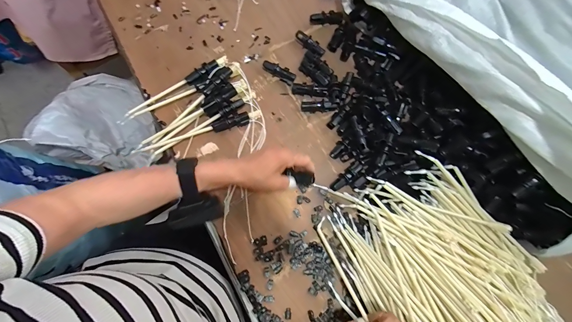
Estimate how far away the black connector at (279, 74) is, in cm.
48.7
